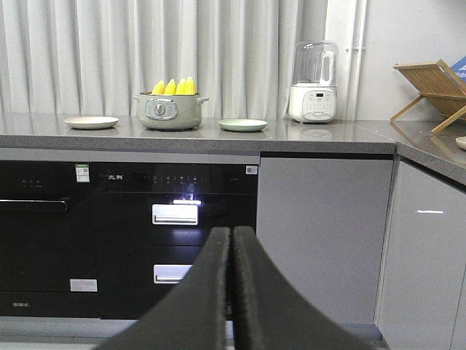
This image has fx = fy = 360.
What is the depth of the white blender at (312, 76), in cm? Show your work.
True span: about 36.2 cm
Opposite edges: (311, 122), (314, 42)
Span in the image = sqrt((314 - 311)^2 + (122 - 42)^2) = 80 px
Distance from the camera = focal length * true span / span in the image = 360 * 36.2 / 80 = 162.9 cm
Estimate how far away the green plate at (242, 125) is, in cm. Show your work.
True span: about 17.8 cm
Opposite edges: (220, 125), (266, 125)
Span in the image = 266 - 220 = 46 px
Distance from the camera = focal length * true span / span in the image = 360 * 17.8 / 46 = 139.3 cm
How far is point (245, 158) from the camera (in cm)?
126.1
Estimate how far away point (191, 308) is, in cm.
7.1
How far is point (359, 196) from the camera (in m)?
1.293
